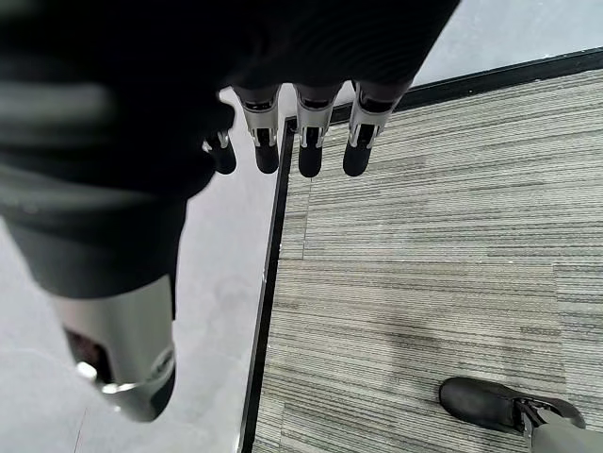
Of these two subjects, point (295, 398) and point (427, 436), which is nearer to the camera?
point (427, 436)

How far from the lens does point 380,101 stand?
0.113 meters

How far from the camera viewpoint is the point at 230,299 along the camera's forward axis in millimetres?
593

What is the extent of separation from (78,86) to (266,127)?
112 mm

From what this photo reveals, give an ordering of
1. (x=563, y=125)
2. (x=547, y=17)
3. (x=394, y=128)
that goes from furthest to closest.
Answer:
1. (x=394, y=128)
2. (x=563, y=125)
3. (x=547, y=17)

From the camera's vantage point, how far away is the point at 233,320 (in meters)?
0.601

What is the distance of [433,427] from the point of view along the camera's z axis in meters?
0.513

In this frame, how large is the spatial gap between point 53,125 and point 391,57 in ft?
0.251

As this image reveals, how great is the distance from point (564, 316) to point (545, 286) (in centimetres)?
5.4

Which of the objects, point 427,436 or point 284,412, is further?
point 284,412

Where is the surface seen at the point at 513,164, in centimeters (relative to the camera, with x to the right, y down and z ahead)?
(44.7, -15.1, 57.9)

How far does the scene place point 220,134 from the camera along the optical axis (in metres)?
0.142

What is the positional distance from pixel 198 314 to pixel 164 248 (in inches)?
19.01

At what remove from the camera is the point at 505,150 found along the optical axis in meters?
0.593

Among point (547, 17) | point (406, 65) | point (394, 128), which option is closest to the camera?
point (406, 65)

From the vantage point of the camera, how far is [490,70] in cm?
59.3

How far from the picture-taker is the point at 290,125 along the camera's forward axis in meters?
0.808

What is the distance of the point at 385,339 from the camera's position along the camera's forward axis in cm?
58.9

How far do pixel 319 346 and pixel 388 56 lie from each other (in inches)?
24.90

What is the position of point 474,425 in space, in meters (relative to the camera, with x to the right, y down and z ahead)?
(0.312, 0.304, 0.490)

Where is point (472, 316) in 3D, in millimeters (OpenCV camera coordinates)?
(337, 136, 536)

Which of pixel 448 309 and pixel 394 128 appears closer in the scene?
pixel 448 309

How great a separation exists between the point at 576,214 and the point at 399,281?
12.56 inches
